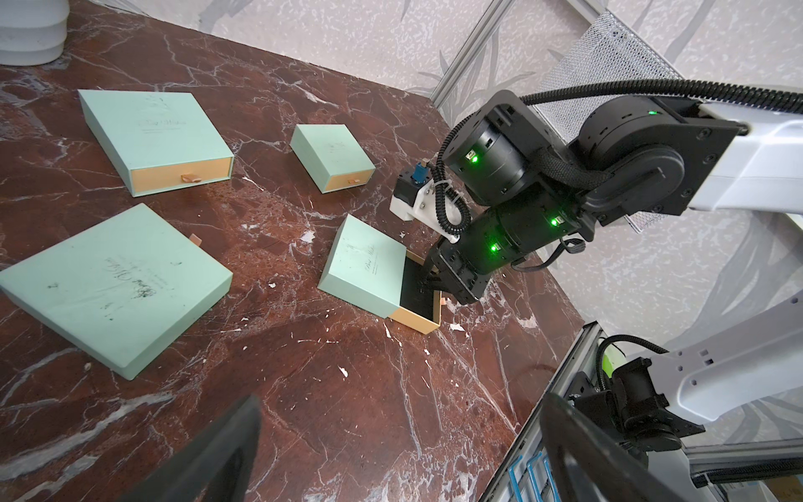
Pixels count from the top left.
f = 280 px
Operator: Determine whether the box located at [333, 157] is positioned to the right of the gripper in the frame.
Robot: nope
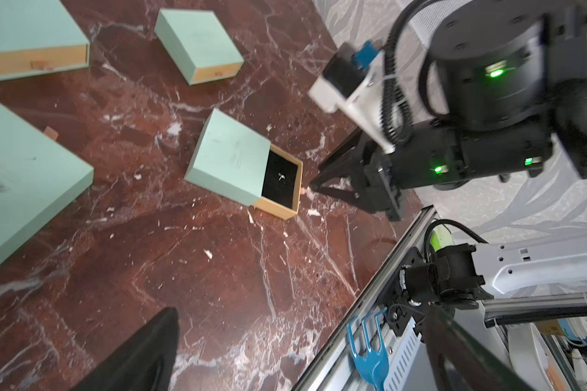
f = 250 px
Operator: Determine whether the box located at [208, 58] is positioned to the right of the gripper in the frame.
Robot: nope
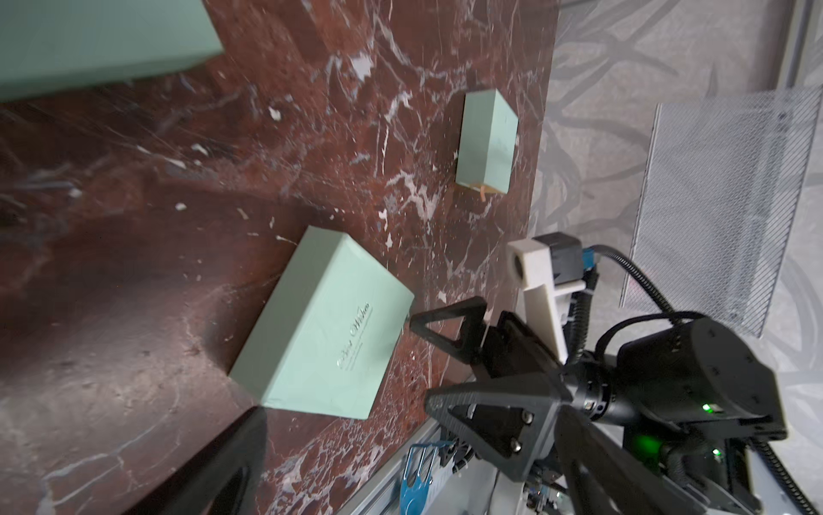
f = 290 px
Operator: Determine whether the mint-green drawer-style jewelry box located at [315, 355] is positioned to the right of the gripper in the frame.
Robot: nope
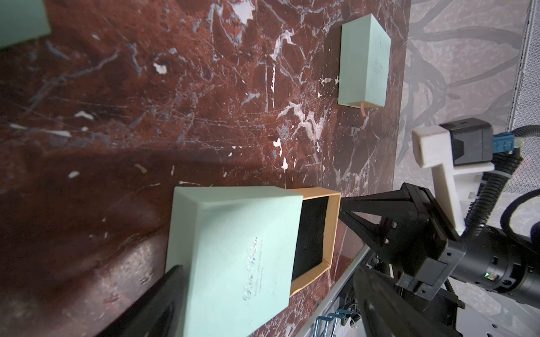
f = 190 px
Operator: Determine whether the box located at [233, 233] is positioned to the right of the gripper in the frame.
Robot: nope
